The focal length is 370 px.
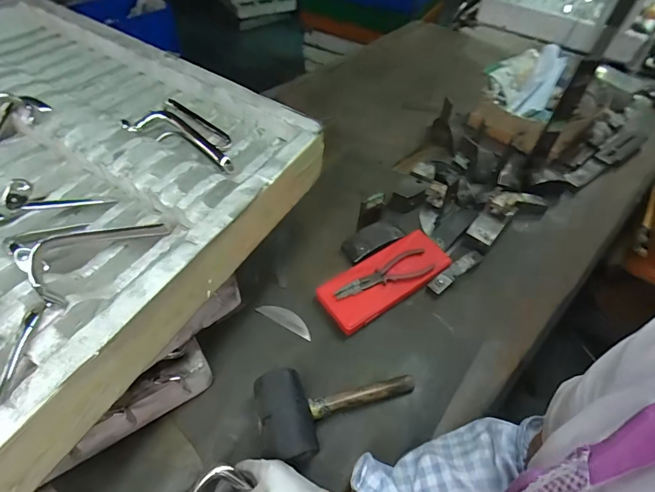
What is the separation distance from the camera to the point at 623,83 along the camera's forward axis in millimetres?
1408

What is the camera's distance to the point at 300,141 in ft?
1.432

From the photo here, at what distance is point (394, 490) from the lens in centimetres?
38.7

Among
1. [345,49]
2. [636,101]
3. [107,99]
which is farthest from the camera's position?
[345,49]

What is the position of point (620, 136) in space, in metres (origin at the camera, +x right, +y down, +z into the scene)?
(0.849, -0.318, 1.086)

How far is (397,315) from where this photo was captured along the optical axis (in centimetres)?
67.5

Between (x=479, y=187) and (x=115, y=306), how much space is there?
829 millimetres

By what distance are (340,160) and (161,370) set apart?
0.704 m

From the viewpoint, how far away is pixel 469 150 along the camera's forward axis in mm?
940

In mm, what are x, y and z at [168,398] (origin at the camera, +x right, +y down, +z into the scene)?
(-215, 207, 509)

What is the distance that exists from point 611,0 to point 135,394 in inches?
65.27

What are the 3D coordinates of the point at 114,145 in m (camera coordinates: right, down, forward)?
(-0.234, -0.110, 0.413)

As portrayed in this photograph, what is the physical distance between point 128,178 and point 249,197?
12.4cm

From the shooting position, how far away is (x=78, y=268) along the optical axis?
1.148 feet

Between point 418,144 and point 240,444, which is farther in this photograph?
point 418,144

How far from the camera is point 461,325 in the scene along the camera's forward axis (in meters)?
0.674

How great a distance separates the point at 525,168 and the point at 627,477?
88.7cm

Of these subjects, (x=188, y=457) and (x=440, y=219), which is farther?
(x=440, y=219)

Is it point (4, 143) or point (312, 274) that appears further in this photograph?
point (312, 274)

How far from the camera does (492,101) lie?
3.380 ft

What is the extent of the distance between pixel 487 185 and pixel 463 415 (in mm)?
560

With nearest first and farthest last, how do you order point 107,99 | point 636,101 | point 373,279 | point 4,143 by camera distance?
point 4,143 < point 107,99 < point 373,279 < point 636,101

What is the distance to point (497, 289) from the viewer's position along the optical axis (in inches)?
27.90
